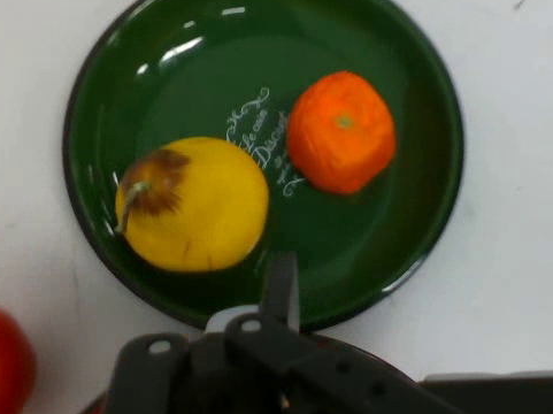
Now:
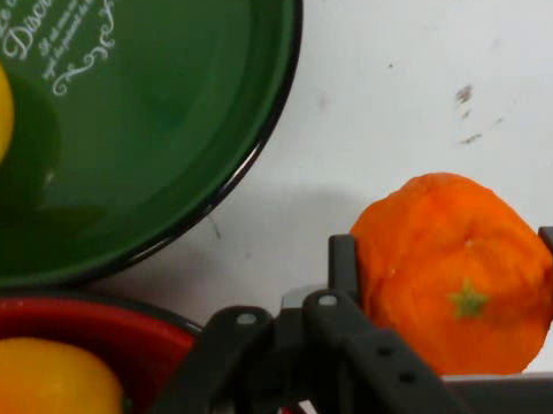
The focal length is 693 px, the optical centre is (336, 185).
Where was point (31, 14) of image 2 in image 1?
[270, 138]
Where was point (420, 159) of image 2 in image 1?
[539, 258]
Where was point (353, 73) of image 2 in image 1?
[491, 192]
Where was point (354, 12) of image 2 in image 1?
[493, 148]
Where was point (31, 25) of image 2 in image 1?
[269, 146]
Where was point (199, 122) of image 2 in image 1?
[383, 221]
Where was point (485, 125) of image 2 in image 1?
out of view
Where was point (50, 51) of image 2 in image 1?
[282, 164]
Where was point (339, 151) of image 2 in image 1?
[480, 248]
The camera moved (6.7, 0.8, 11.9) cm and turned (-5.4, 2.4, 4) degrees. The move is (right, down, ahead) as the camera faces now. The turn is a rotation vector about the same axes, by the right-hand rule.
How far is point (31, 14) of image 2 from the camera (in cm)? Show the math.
Same point in image 1: (270, 138)
Lens distortion: small
Without the rotation = (270, 138) rotated by (5.4, -2.4, -4) degrees = (234, 77)
Parallax in x = 234 − 31 = 203 px
Pixels from centre = 234 − 336 = -102 px
Depth = (focal length × move right − pixels from centre × move ahead) / parallax = (693 × 6.7 − (-102) × 11.9) / 203 = (4643.1 − (-1213.8)) / 203 = 5856.9 / 203 = 28.9 cm
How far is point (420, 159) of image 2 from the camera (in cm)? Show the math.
Same point in image 1: (539, 258)
Lens distortion: small
Without the rotation = (539, 258) rotated by (5.4, -2.4, -4) degrees = (509, 179)
Parallax in x = 509 − 420 = 89 px
Pixels from centre = 509 − 336 = 173 px
Depth = (focal length × move right − pixels from centre × move ahead) / parallax = (693 × 6.7 − 173 × 11.9) / 89 = (4643.1 − 2058.7) / 89 = 2584.4 / 89 = 29.0 cm
